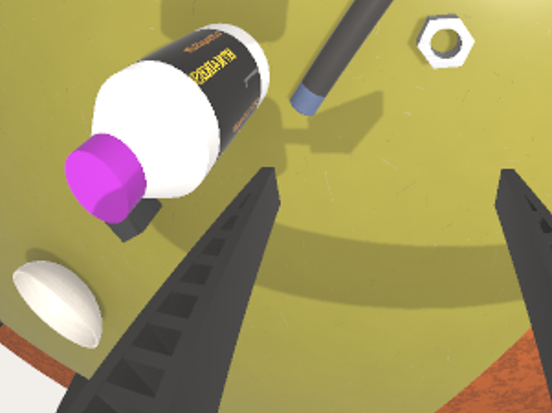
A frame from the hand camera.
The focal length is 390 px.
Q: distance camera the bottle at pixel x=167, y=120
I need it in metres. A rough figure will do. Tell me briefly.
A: Looking through the camera, the bottle at pixel x=167, y=120 is about 0.14 m away.
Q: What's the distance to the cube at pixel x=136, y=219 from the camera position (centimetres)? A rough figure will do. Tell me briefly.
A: The depth of the cube at pixel x=136, y=219 is 28 cm.
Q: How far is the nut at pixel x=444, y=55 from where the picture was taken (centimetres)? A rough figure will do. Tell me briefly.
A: The nut at pixel x=444, y=55 is at a depth of 17 cm.
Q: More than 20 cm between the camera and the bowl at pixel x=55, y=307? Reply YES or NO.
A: YES.
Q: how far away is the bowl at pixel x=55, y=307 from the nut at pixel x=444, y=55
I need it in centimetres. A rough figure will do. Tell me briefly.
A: Going straight from the nut at pixel x=444, y=55 to the bowl at pixel x=55, y=307 covers 54 cm.
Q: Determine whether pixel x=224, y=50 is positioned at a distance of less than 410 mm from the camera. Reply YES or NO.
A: YES.
